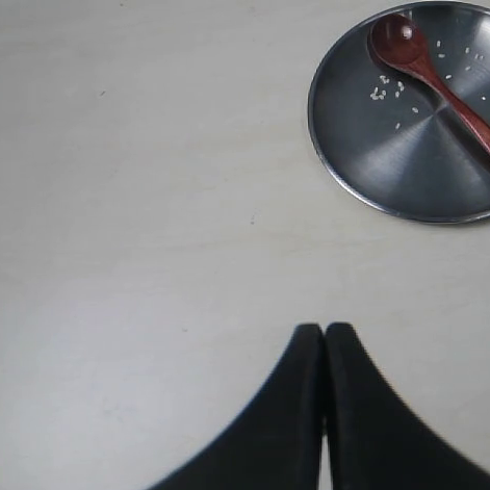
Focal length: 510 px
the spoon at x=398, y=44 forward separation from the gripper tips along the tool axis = 355 millimeters
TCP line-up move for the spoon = 66 millimeters to the right; 64 millimeters up
